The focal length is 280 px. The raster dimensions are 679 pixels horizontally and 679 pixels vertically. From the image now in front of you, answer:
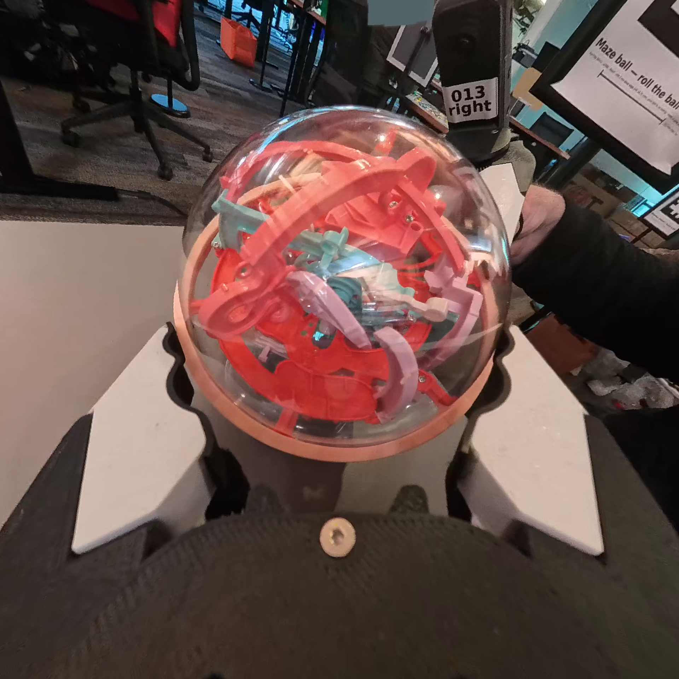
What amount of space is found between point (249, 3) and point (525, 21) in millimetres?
4169

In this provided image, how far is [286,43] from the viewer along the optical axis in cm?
466.9

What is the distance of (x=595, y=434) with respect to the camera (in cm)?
7.2

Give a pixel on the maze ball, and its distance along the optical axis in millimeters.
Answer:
[343,279], 103 millimeters

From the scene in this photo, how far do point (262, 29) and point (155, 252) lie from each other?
4989 millimetres

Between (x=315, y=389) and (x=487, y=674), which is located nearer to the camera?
(x=487, y=674)

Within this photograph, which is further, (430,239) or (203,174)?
(203,174)

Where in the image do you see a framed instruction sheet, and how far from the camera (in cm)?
(624, 73), 33.6 cm

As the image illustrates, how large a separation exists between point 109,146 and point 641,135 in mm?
2010

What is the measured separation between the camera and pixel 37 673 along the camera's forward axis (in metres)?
0.04

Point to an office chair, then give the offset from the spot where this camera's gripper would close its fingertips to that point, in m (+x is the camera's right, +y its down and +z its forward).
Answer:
(163, 51), offset (-0.715, -1.158, 1.009)

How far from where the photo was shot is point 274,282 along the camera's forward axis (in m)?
0.10

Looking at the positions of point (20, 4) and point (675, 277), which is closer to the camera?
point (675, 277)

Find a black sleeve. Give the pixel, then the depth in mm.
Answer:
(602, 279), 291 mm

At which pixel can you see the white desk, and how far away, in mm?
(73, 294), 191 mm

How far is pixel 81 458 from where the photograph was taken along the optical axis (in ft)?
0.22

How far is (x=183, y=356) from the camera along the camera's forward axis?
4.60 inches

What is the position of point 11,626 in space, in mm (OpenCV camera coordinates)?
(-49, 43, 43)

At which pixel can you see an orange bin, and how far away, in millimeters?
[237, 40], 3148 millimeters

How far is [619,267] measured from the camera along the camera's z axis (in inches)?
11.27

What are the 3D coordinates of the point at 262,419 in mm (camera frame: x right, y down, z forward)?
(-30, 31, 110)

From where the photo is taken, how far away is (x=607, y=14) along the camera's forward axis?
0.31 meters

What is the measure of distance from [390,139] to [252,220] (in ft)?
0.21
